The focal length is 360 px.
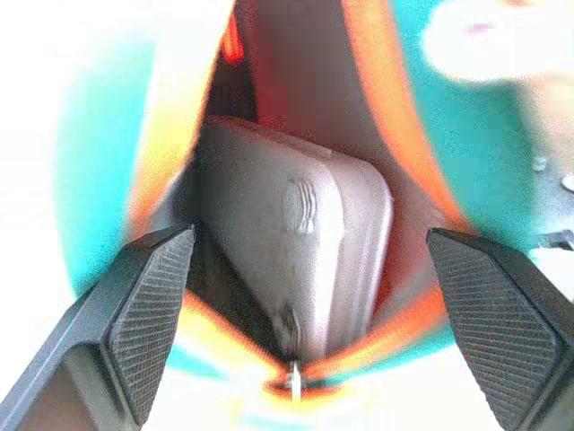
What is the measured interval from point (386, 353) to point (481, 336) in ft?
0.16

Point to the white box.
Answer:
[296,242]

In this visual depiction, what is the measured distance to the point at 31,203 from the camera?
112 millimetres

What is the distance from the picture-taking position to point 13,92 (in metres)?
0.09

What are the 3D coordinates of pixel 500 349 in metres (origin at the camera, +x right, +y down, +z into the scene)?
(0.043, 0.027, 0.071)

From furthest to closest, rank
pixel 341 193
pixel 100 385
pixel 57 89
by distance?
pixel 341 193, pixel 57 89, pixel 100 385

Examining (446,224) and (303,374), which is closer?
(446,224)

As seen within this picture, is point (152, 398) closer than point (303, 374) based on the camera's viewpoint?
Yes

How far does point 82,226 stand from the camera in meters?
0.08

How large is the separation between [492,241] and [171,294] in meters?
0.08

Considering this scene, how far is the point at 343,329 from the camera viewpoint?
0.461 feet

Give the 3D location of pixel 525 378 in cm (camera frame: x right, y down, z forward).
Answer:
(4.4, 3.0, 6.4)

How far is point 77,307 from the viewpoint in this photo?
2.50 inches

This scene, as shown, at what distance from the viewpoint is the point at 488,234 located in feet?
0.28

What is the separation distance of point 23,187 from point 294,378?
0.406 ft

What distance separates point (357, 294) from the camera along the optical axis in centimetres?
13.7

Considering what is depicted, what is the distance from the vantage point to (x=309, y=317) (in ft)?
0.46
